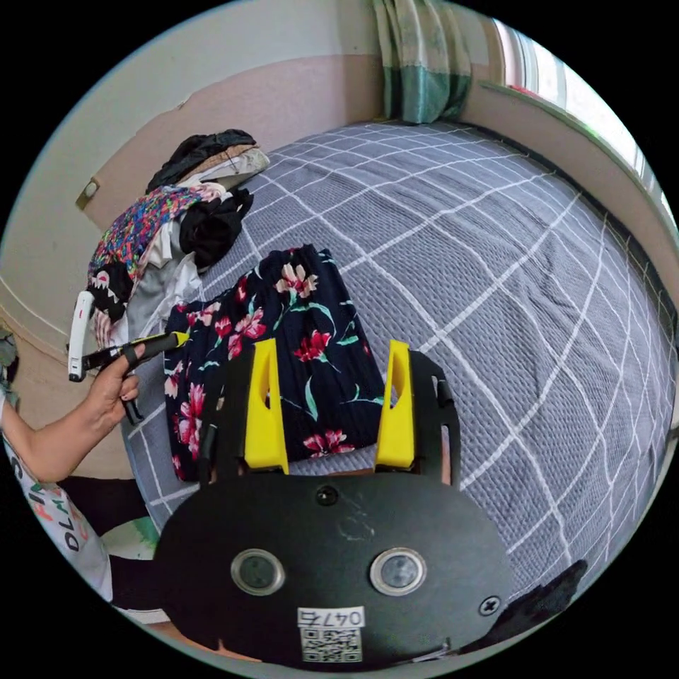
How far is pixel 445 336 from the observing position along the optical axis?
0.255m

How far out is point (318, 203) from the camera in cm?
39.5

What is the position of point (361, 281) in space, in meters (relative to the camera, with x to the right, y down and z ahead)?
(0.030, -0.097, 0.300)

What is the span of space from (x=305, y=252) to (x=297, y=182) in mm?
366

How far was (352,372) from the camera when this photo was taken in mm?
250

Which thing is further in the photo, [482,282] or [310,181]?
[310,181]

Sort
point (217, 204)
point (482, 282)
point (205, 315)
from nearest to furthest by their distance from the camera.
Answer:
point (482, 282) → point (205, 315) → point (217, 204)

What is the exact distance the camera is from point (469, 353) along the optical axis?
9.48 inches

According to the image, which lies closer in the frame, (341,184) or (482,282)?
(482,282)

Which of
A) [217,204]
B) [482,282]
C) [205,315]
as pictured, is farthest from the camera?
[217,204]

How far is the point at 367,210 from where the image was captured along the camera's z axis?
1.183ft

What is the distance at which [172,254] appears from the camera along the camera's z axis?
33.9 cm

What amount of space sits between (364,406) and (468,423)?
0.452ft

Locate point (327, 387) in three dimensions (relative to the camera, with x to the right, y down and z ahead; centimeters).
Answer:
(-1.9, 5.5, 24.7)

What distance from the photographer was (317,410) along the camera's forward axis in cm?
23.7

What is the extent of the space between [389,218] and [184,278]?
18.11 inches

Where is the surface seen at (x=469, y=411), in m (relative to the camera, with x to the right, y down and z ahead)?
(0.162, 0.087, 0.216)

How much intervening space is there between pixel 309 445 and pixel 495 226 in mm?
516

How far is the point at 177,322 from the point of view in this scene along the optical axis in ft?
1.053

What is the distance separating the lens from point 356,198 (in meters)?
0.377

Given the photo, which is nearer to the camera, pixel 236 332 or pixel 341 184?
pixel 236 332

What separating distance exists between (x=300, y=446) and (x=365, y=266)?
0.282 m

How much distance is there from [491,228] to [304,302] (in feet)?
1.304
